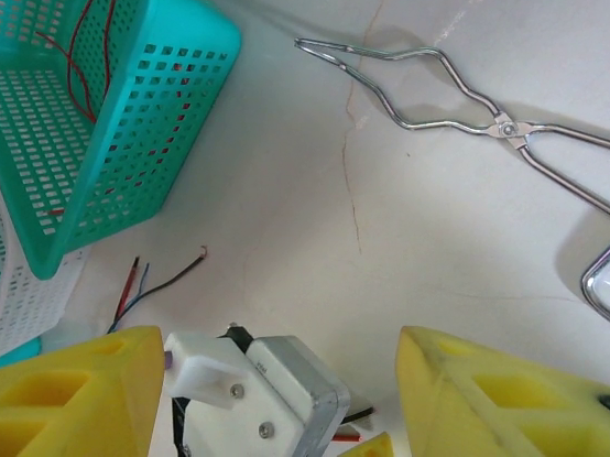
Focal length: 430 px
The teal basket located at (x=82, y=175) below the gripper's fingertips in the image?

no

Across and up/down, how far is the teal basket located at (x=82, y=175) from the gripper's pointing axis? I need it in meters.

left 0.126, then down 0.042

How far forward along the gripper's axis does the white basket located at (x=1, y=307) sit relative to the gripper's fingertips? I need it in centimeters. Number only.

24.3

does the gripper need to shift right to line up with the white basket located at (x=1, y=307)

no

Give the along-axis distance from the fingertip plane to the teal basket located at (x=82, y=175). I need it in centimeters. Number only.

18.1

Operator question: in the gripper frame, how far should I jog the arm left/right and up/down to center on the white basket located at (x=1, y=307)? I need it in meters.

left 0.262, then down 0.208

